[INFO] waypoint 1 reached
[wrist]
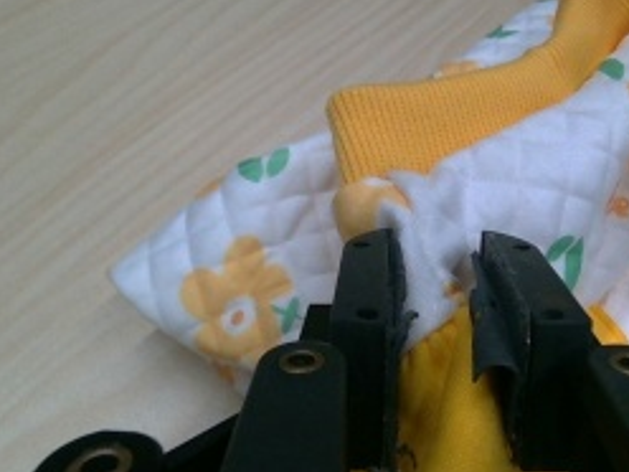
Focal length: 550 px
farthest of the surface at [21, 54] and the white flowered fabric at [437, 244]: surface at [21, 54]
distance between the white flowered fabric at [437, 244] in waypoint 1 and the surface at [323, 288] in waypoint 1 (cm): 3.3
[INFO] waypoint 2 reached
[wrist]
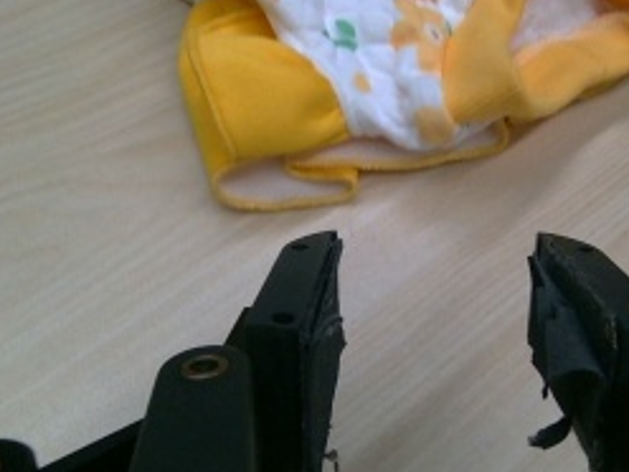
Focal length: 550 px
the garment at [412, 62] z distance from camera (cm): 17.5
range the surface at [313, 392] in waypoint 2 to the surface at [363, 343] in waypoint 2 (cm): 7.9
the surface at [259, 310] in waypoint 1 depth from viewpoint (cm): 12.3
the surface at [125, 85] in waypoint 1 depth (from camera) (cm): 22.5
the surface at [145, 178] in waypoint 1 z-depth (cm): 19.8
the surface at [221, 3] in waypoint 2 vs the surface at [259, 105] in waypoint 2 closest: surface at [259, 105] in waypoint 2
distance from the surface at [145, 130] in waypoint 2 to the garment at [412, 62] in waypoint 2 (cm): 9.2
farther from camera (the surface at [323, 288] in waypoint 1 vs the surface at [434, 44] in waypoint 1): surface at [434, 44] in waypoint 1
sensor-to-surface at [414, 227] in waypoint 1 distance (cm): 9.8
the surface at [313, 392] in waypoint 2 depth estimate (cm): 7.6
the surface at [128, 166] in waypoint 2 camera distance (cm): 18.8
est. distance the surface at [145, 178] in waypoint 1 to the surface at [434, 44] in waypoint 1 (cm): 13.2
